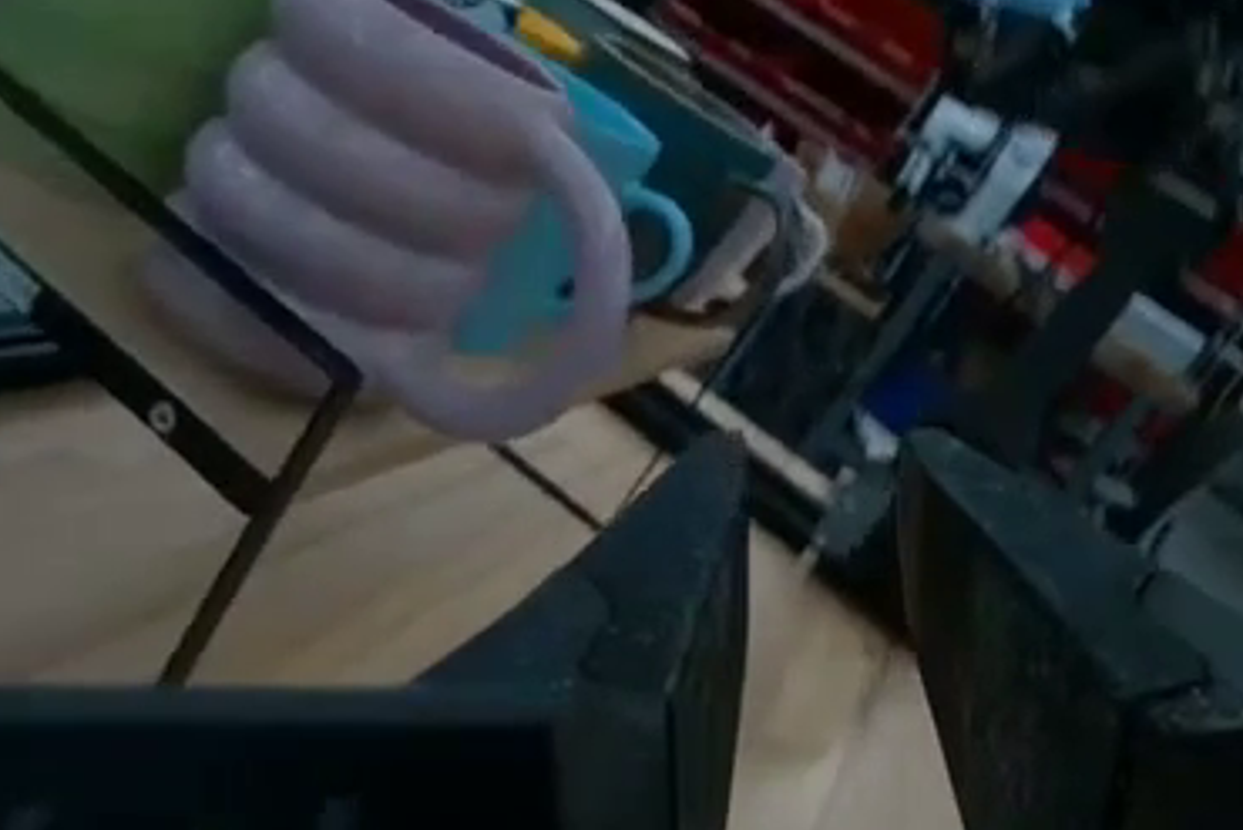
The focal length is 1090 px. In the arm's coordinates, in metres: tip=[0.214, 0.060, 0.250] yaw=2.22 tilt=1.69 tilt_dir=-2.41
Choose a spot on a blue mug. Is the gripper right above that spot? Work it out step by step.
Blue mug: pixel (522, 300)
Going straight down, the gripper lands: below the picture
Error right in the picture: about -0.052 m
Error up in the picture: about 0.278 m
Picture right, in the arm's axes = (cos(yaw), sin(yaw)) = (cos(2.22), sin(2.22)) = (-0.605, 0.797)
Picture up, in the arm's axes = (-sin(yaw), cos(yaw)) = (-0.797, -0.605)
Move = error right * picture right + error up * picture up = -0.052 * (-0.605, 0.797) + 0.278 * (-0.797, -0.605) = (-0.190, -0.210) m
Target = tip + move = (0.214, 0.060) + (-0.190, -0.210) = (0.024, -0.150) m
Distance to move = sqrt((-0.190)^2 + (-0.210)^2) = 0.283 m
Lined up (within 0.02 m)? 0.283 >= 0.02, so no
